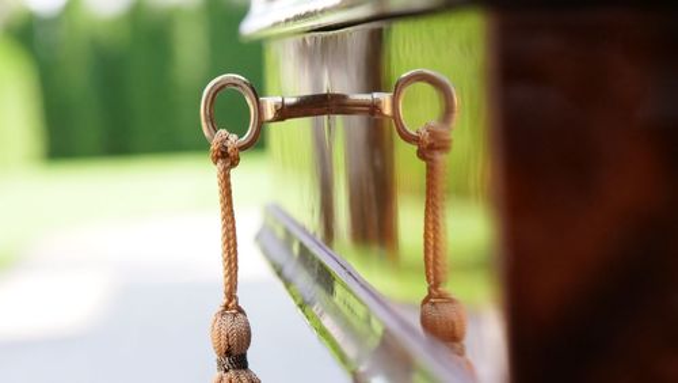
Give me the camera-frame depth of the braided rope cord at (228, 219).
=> 60.6 centimeters
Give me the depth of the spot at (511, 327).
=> 40.7 centimeters
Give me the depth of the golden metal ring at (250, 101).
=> 56.9 centimeters
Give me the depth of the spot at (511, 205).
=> 40.0 centimeters
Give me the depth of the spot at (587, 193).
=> 40.2 centimeters
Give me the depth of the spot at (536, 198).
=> 40.0 centimeters
